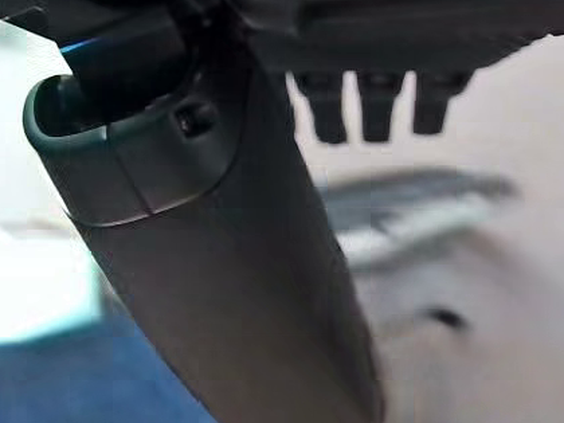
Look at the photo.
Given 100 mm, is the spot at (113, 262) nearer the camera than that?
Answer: yes
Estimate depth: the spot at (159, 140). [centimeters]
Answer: 5.6 cm.
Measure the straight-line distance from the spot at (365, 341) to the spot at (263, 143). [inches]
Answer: I'd say 1.8 in.
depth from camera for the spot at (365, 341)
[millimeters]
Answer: 82 mm from the camera.
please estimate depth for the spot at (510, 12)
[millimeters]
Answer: I'd estimate 56 mm.
